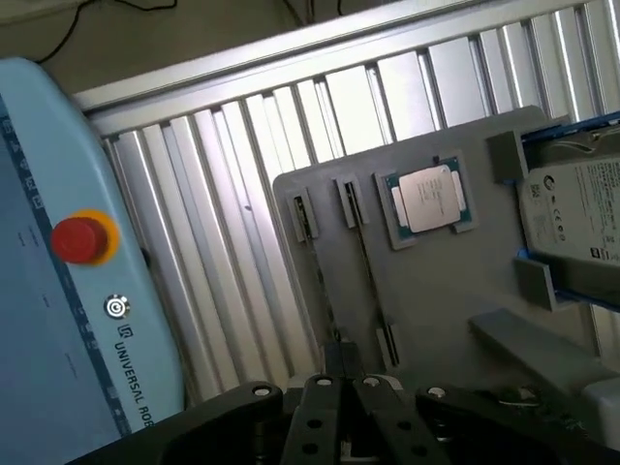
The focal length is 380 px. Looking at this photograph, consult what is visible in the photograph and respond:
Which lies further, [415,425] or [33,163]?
[33,163]

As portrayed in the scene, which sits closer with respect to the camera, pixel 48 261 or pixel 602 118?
pixel 602 118

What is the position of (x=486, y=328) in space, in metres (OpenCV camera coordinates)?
(0.126, 0.065, 0.268)

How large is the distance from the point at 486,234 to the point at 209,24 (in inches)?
42.01

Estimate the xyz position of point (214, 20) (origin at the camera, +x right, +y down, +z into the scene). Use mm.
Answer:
(-267, -609, 1066)

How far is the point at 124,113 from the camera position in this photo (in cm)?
28.3

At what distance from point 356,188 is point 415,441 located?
197 millimetres

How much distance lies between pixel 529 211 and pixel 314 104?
0.568 feet

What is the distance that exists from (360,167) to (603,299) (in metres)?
0.17

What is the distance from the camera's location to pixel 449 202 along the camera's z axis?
27.0 cm

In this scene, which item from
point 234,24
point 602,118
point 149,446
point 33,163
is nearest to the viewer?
point 149,446

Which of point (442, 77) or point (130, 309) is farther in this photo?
point (442, 77)

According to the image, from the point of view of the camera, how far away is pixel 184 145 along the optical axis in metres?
0.29

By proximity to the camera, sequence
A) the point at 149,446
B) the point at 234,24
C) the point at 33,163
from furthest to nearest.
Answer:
the point at 234,24 > the point at 33,163 > the point at 149,446

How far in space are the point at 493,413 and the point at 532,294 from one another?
0.719ft

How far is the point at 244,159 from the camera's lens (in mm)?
288

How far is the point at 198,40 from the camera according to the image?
1.07 metres

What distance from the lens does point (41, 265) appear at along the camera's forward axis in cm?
25.7

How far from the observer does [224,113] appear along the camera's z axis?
285mm

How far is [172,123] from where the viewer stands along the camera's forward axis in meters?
0.28

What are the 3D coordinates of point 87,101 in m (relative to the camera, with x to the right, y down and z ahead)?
(-0.164, -0.100, 0.279)

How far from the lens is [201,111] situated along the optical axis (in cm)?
28.4

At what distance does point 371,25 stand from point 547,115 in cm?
15.1
